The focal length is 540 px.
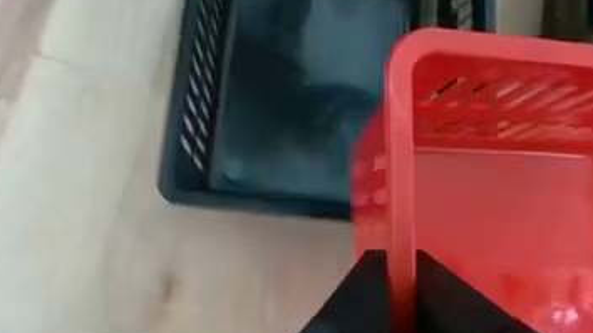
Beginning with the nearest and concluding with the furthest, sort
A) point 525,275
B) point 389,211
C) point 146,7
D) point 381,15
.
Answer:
point 389,211
point 525,275
point 146,7
point 381,15

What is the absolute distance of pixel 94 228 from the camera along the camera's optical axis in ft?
0.67

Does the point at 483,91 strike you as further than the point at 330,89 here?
No

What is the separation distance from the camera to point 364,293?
0.08 meters

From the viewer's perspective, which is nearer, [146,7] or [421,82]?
[421,82]

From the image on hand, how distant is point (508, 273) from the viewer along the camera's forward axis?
0.565 ft

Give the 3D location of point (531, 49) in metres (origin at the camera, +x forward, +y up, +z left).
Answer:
(0.100, 0.022, -0.045)

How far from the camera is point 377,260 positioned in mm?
96

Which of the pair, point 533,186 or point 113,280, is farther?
point 113,280

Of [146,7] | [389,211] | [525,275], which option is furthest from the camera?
[146,7]

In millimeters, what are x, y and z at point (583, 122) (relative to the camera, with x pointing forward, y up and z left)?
(143, 12, -79)

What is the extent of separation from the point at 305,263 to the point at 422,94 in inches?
4.55

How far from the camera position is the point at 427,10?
24.3 cm

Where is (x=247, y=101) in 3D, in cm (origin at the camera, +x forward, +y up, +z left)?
(22.7, 2.7, 2.0)

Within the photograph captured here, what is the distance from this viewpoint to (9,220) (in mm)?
201

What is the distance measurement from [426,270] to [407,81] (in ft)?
0.11

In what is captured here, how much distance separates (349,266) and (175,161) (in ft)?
0.29

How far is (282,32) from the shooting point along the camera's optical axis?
23.8 centimetres

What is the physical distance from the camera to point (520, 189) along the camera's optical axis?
6.93 inches

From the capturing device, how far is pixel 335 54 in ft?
0.79

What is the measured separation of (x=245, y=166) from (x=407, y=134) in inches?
5.31

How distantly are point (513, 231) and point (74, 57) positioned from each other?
17.6 cm

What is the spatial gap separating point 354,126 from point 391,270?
0.15 metres
